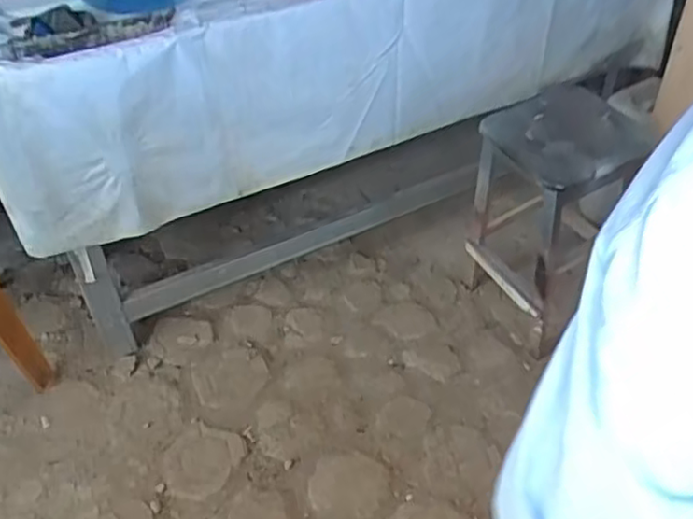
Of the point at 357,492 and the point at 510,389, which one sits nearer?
the point at 357,492

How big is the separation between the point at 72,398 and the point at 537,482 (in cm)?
157.3

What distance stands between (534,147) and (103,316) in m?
1.12

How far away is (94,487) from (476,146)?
4.861ft

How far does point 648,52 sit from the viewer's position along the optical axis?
7.191 feet

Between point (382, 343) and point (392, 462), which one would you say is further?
point (382, 343)

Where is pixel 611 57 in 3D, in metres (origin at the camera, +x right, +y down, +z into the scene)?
(0.850, -0.649, 2.112)

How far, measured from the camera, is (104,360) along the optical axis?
1748 millimetres

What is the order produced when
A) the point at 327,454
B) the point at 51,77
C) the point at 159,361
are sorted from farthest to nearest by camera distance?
the point at 159,361 > the point at 327,454 > the point at 51,77

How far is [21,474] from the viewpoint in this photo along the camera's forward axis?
1541mm

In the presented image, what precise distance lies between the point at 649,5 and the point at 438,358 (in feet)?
4.46

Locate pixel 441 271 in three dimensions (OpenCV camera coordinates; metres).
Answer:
(0.286, 0.035, 1.981)

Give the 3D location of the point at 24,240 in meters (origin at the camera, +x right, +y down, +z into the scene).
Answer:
(-0.706, -0.042, 1.443)

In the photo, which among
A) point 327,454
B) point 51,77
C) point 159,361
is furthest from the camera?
point 159,361

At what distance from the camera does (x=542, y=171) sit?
1389 millimetres

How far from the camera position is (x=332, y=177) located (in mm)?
2154

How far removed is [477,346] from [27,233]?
3.673 ft

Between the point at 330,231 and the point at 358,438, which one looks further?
the point at 330,231

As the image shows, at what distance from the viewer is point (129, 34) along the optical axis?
4.639 ft

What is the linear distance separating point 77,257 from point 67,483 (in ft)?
1.67

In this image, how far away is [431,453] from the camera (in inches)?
60.06

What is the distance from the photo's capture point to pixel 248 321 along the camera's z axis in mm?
1803

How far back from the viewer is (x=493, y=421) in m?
1.56
